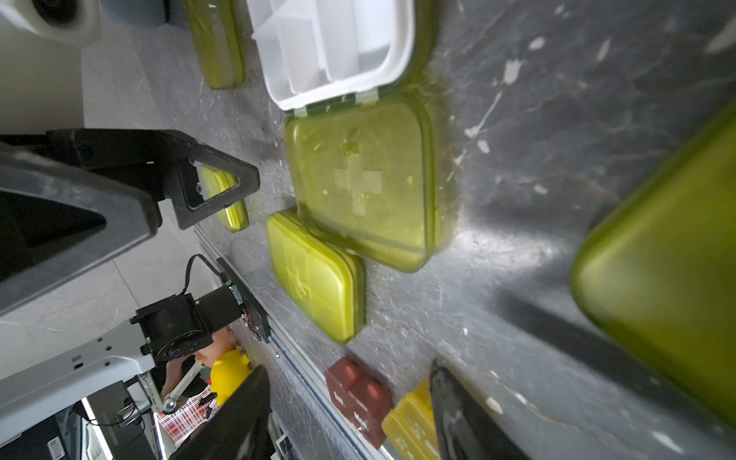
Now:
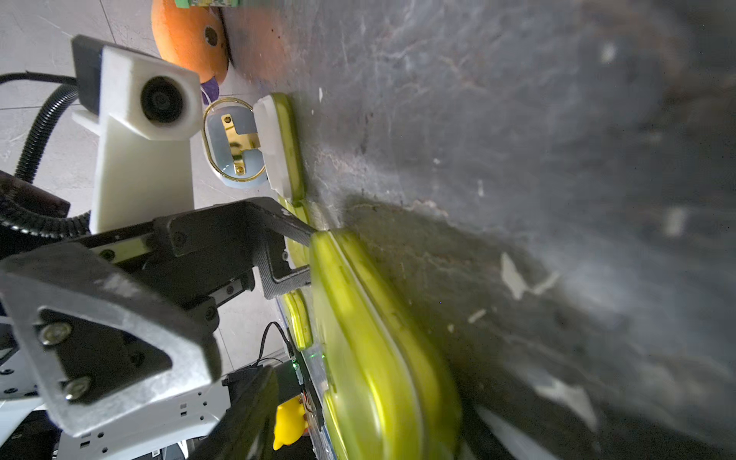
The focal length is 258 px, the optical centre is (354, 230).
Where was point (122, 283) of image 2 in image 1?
moved
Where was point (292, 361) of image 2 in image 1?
[227, 285]
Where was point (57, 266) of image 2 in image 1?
out of view
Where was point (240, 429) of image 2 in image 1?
on the gripper
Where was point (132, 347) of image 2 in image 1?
moved
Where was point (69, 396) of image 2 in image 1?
out of view
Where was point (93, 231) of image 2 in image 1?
out of view
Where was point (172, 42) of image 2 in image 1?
out of view
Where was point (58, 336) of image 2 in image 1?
out of view
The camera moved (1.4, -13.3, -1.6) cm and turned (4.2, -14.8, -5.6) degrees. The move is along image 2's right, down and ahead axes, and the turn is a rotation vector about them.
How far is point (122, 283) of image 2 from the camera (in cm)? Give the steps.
Same point in image 1: it moved, so can't triangulate
Depth ~ 9.2 cm
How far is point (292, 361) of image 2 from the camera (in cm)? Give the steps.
Same point in image 1: (227, 285)
Lens distortion: small, but non-square pixels can throw off triangulation
Depth ~ 53.6 cm
